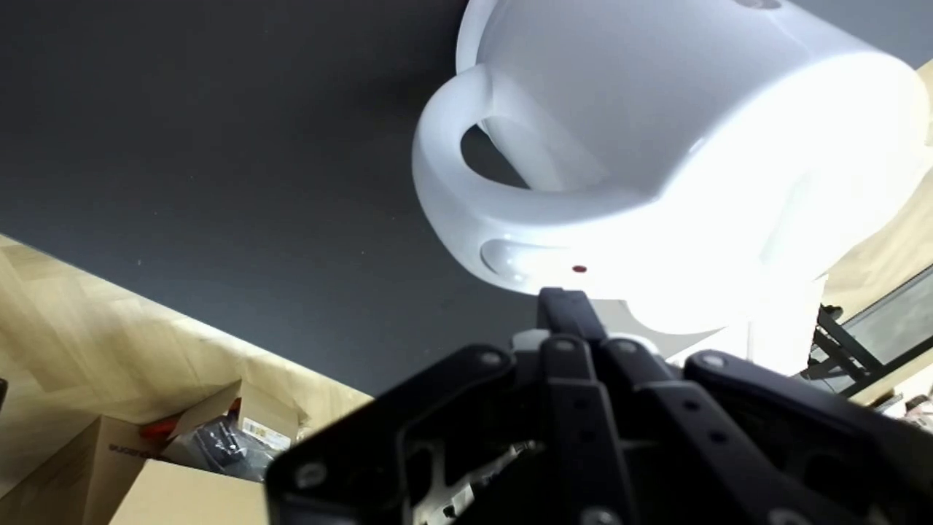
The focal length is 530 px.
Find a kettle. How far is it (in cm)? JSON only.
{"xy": [584, 95], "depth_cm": 20.2}
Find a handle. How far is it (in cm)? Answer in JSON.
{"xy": [452, 176], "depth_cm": 19.6}
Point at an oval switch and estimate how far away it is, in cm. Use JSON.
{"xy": [514, 260], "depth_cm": 18.1}
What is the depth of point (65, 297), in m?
1.153
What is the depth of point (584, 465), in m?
0.079
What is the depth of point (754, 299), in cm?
22.9
